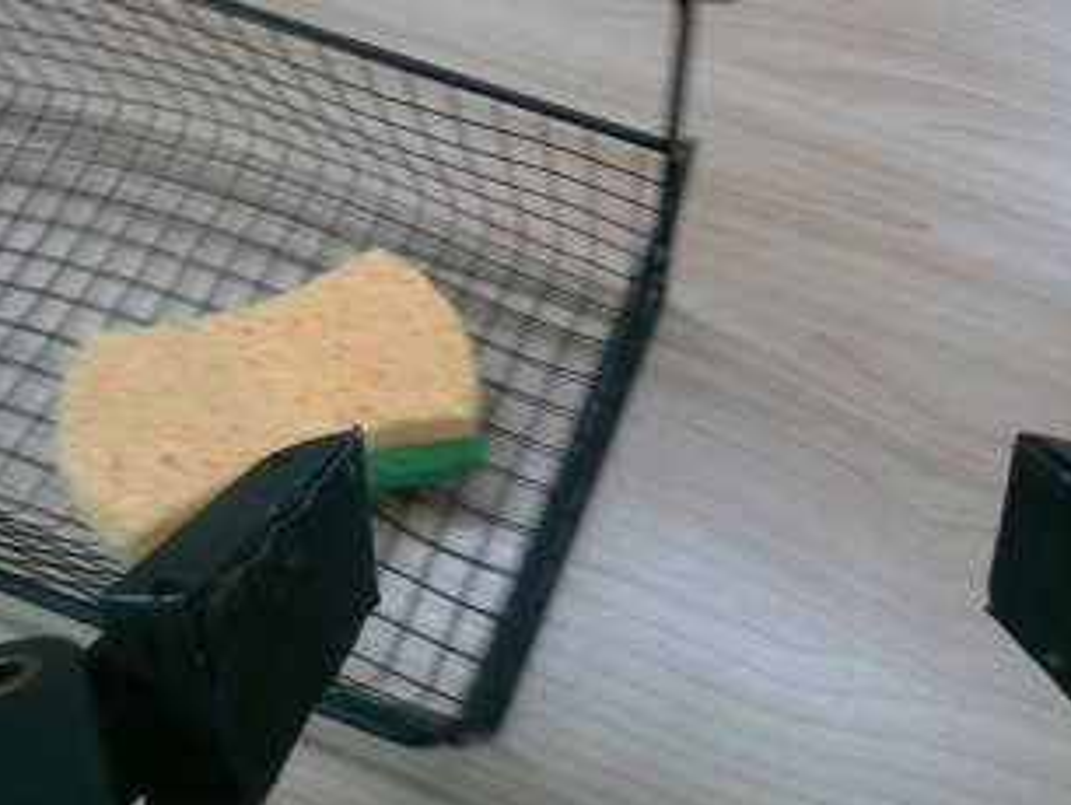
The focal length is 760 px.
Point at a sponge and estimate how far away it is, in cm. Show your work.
Position in the image: (267, 393)
Edges: (59, 463), (469, 346)
Span in pixels = √((469 - 59)² + (463 - 346)²) = 426 px
Real span ≈ 10.0 cm
Depth = focal length · real span / span in pixels = 760 · 10.0 / 426 = 17.8 cm
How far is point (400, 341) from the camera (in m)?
0.205
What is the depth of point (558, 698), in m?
0.205
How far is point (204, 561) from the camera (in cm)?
6.7
